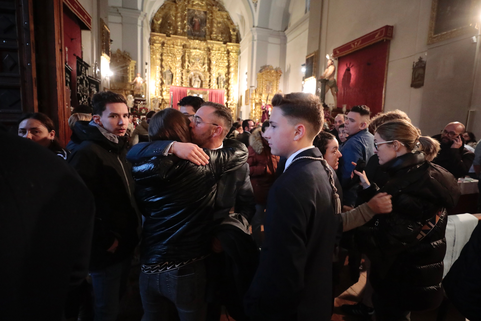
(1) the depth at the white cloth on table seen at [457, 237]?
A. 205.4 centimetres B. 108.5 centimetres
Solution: A
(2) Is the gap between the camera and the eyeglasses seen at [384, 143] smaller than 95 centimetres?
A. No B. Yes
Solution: A
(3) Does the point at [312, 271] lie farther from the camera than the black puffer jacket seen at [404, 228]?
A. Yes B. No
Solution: B
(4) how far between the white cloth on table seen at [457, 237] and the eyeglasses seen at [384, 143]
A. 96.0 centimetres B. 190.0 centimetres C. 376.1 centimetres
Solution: A
